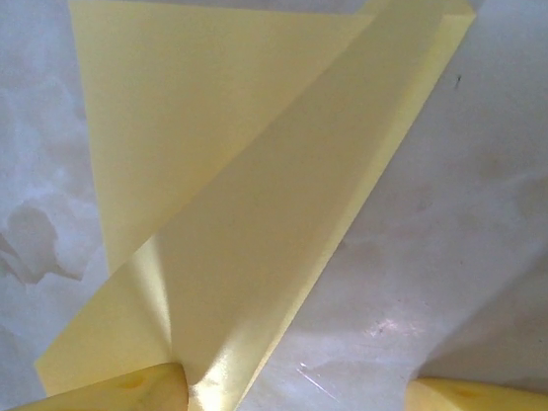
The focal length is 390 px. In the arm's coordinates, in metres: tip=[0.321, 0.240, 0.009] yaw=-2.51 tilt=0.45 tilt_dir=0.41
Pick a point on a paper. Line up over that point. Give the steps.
Paper: pixel (206, 296)
Where the gripper would land: (325, 372)
Offset right in the picture ~ -0.030 m
Offset up in the picture ~ 0.017 m
Picture right, in the arm's axes = (cos(yaw), sin(yaw)) = (cos(-2.51), sin(-2.51)) = (-0.807, -0.590)
Picture up, in the arm's axes = (-sin(yaw), cos(yaw)) = (0.590, -0.807)
Move = offset right * picture right + offset up * picture up = -0.030 * (-0.807, -0.590) + 0.017 * (0.590, -0.807) = (0.034, 0.004) m
Goal = tip + move = (0.321, 0.240) + (0.034, 0.004) = (0.355, 0.244) m
Length of the move = sqrt(0.034**2 + 0.004**2) = 0.034 m
Lined up before moving (within 0.02 m)? 0.034 >= 0.02, so no
